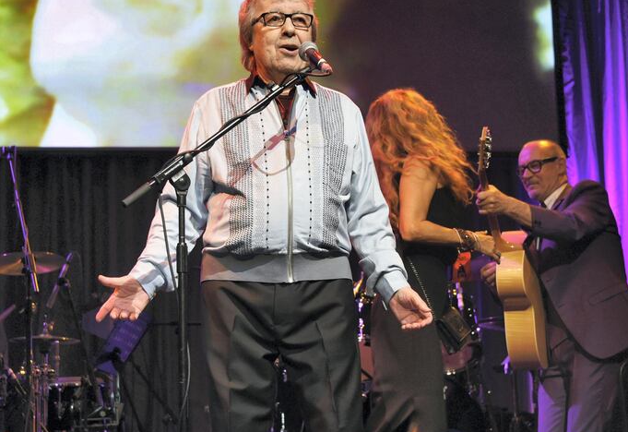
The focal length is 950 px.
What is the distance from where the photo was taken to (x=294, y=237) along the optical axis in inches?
98.8

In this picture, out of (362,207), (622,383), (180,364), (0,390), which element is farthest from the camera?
(0,390)

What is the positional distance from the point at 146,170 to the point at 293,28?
165 inches

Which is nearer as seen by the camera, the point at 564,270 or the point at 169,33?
the point at 564,270

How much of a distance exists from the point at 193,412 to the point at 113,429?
62cm

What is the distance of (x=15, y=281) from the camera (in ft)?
22.1

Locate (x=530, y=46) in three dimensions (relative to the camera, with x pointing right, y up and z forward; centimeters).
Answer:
(148, 115, 646)

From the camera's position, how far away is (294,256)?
2.53 m

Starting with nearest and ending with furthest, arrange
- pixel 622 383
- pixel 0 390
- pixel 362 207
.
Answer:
1. pixel 362 207
2. pixel 622 383
3. pixel 0 390

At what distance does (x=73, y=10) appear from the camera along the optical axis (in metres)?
6.11

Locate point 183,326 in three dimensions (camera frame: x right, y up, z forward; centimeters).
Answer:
(-32, -27, 234)

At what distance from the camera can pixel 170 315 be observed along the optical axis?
6780mm

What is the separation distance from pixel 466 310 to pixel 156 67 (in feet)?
8.29

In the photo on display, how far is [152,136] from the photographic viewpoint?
242 inches

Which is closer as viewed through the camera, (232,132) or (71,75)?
(232,132)

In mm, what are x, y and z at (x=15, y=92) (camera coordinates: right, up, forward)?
(-1899, 782, 6056)

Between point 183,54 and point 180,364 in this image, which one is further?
point 183,54

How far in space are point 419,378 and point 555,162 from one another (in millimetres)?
1995

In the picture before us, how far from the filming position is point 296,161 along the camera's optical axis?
8.54 ft

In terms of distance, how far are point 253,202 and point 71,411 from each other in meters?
4.02

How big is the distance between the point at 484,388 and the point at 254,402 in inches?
137

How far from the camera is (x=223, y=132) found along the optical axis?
250 centimetres

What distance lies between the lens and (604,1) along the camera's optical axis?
6.44 meters
